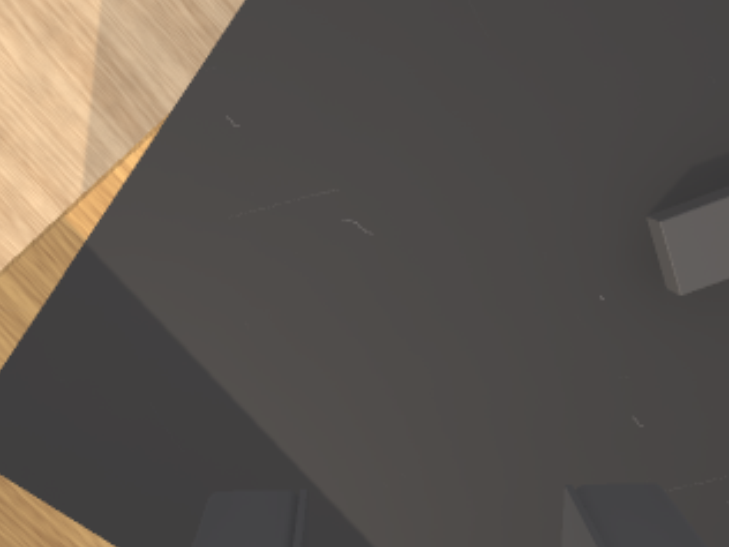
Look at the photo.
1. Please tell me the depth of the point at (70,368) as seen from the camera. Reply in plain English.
Seen from the camera, the point at (70,368) lies at a depth of 38 cm.
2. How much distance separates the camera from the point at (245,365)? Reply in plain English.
From the look of it, the point at (245,365) is 38 cm from the camera.
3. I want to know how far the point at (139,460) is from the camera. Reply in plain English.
From where the picture was taken, the point at (139,460) is about 39 cm away.
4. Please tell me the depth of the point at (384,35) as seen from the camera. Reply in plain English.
The point at (384,35) sits 36 cm from the camera.
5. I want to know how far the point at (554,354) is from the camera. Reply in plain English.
The point at (554,354) lies at roughly 38 cm from the camera.
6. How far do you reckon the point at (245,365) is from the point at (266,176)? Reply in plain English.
The Euclidean distance from the point at (245,365) to the point at (266,176) measures 8 cm.
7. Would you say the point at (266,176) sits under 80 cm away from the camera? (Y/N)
Y
